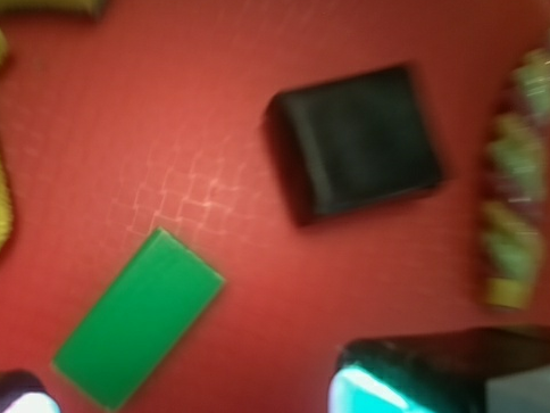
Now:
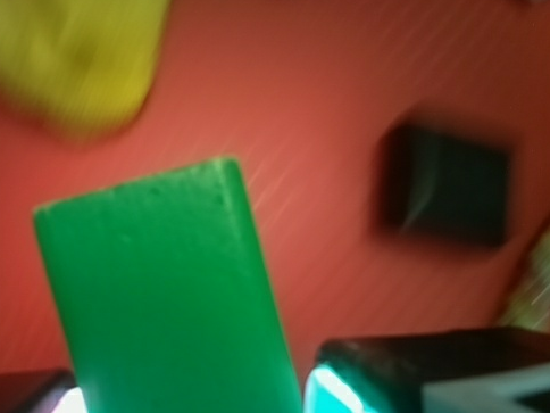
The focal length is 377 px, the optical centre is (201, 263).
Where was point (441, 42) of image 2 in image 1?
out of view
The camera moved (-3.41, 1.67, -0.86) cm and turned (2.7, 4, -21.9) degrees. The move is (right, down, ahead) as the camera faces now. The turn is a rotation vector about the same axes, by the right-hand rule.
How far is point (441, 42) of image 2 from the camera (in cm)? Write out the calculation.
Same point in image 1: out of view, so can't triangulate
Depth ≈ 15.6 cm
